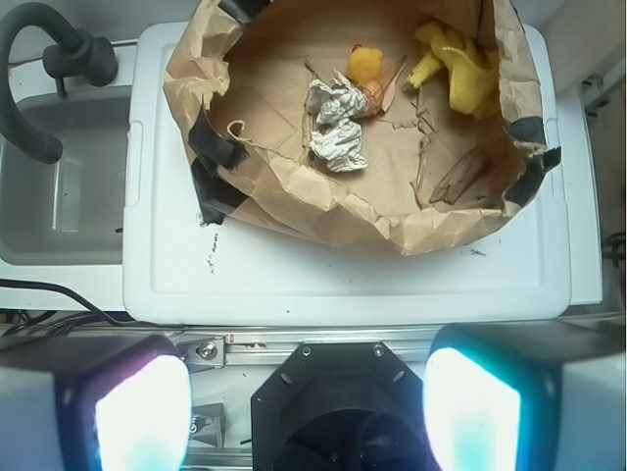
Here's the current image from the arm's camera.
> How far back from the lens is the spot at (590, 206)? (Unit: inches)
The depth is 11.6 inches.
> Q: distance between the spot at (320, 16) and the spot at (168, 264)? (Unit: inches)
~10.6 inches
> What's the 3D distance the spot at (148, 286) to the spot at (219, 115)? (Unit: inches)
That's roughly 6.7 inches.
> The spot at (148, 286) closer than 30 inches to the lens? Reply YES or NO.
YES
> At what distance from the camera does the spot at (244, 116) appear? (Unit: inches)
Estimated at 12.0 inches.
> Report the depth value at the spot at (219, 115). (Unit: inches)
The camera is 12.0 inches from the spot at (219, 115).
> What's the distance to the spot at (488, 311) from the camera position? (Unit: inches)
Estimated at 11.1 inches.
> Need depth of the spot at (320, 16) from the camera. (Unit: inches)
Its depth is about 11.6 inches.
